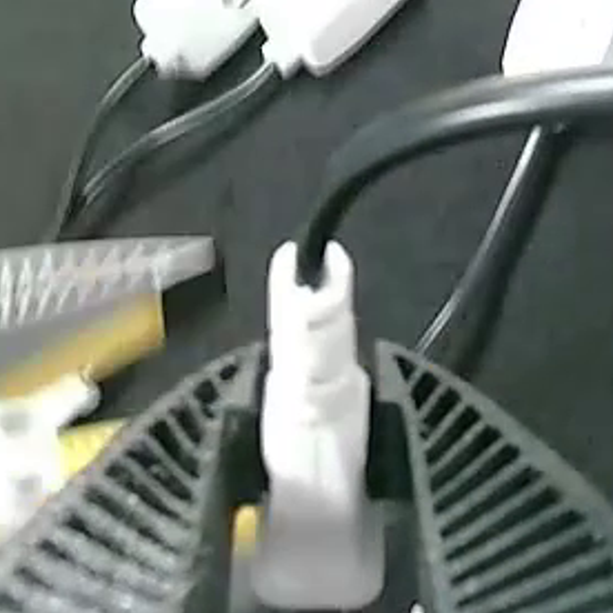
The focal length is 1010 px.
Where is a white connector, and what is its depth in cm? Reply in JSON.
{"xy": [320, 525], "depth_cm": 12.2}
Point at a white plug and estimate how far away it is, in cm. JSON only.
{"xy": [583, 1], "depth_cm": 27.8}
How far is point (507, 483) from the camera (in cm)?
10.4
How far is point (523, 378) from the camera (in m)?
0.245
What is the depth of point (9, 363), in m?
0.181
